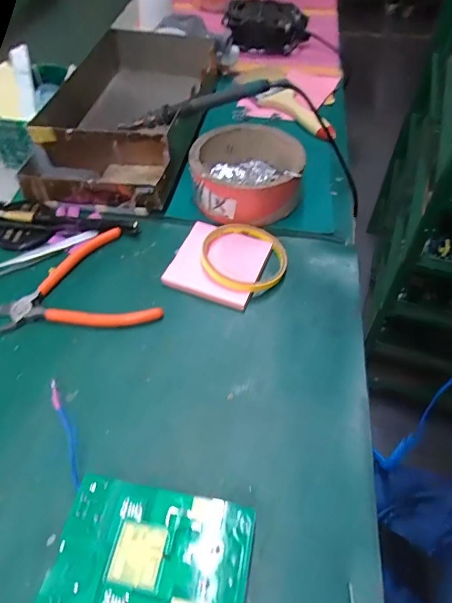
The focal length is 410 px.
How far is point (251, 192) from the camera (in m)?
0.434
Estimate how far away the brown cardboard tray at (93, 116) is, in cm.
53.0
